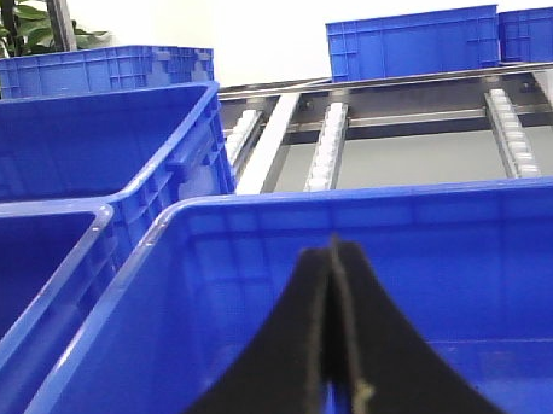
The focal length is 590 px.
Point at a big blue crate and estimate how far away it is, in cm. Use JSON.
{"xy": [455, 39], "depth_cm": 151.0}
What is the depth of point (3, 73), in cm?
163.3
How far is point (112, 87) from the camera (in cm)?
162.3
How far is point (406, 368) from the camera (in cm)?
7.3
